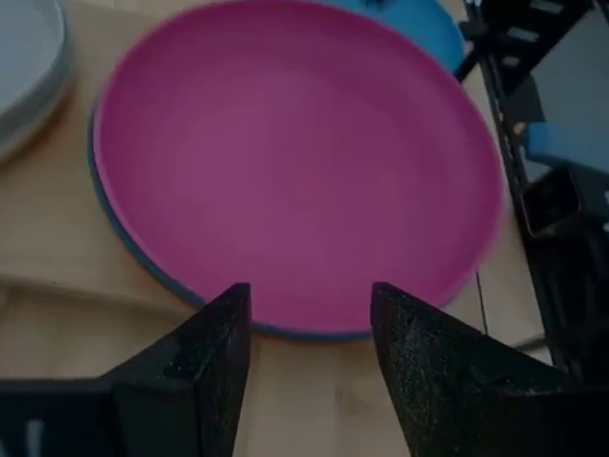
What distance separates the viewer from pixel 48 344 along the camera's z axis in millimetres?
203

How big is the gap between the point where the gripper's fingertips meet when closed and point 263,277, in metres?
0.087

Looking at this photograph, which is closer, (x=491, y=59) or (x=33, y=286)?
(x=33, y=286)

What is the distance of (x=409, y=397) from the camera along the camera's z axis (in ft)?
0.274

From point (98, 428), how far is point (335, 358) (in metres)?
0.222

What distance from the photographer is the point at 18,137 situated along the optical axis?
19.2 centimetres

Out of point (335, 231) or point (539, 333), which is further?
point (539, 333)

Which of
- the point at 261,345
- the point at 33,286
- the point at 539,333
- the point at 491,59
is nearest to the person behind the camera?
the point at 33,286

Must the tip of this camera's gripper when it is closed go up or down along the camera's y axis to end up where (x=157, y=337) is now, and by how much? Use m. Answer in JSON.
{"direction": "down", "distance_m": 0.039}

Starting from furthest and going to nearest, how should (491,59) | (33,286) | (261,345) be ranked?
1. (491,59)
2. (261,345)
3. (33,286)

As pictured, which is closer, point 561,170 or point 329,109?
point 329,109

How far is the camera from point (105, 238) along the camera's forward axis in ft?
0.649

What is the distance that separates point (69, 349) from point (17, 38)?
0.182 meters

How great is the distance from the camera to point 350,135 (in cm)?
25.2

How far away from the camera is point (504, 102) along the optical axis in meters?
0.439

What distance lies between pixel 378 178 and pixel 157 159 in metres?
0.123

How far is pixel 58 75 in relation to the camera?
0.704 feet

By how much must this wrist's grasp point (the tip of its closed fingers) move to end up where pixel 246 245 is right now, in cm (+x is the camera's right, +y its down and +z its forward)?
(-3.2, -1.2, 9.3)

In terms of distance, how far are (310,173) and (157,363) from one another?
184 millimetres

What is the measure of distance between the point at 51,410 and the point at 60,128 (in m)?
0.232

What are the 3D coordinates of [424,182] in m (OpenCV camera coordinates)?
(0.068, -0.026, 0.239)

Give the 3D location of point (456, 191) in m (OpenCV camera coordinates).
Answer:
(0.082, -0.020, 0.228)

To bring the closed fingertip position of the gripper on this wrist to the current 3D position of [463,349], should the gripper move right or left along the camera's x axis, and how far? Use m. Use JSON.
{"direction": "right", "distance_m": 0.023}

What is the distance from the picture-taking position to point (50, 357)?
20.0 centimetres

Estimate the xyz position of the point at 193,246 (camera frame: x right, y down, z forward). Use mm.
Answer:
(-52, 9, 191)

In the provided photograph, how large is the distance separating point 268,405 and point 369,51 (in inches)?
8.49

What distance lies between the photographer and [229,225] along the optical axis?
207 mm
